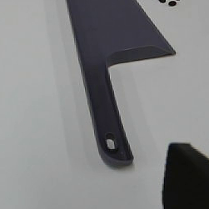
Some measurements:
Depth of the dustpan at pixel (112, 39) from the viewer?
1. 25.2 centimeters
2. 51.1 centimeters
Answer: 2
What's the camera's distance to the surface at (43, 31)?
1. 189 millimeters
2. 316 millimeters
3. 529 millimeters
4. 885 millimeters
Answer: 3
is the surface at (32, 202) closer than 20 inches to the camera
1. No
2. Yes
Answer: 2
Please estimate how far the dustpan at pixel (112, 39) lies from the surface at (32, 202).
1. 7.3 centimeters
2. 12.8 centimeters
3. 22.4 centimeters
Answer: 3
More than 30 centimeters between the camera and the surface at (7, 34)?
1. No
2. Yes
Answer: 2
